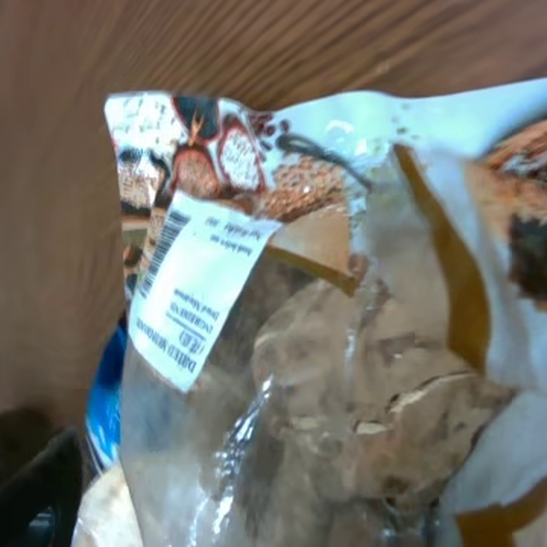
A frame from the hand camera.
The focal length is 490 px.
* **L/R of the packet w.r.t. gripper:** right
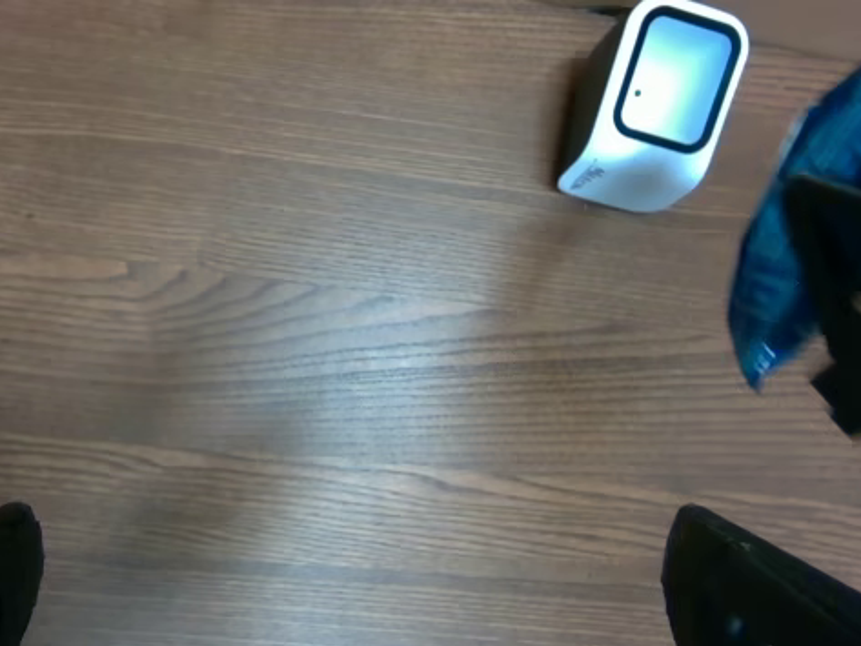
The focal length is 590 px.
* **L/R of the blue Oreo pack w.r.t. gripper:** right
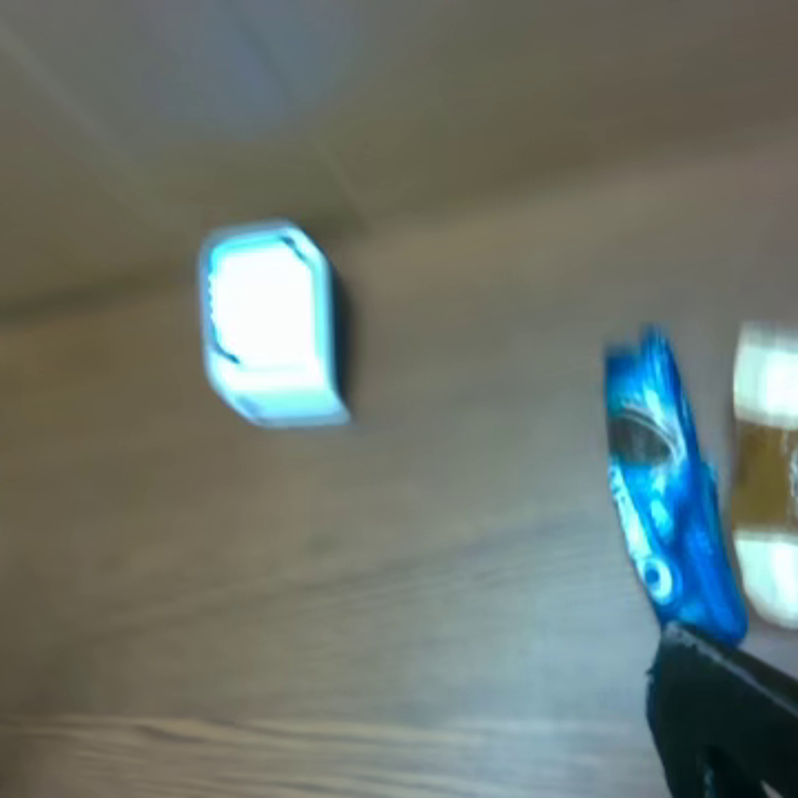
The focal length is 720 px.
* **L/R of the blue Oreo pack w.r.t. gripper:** right
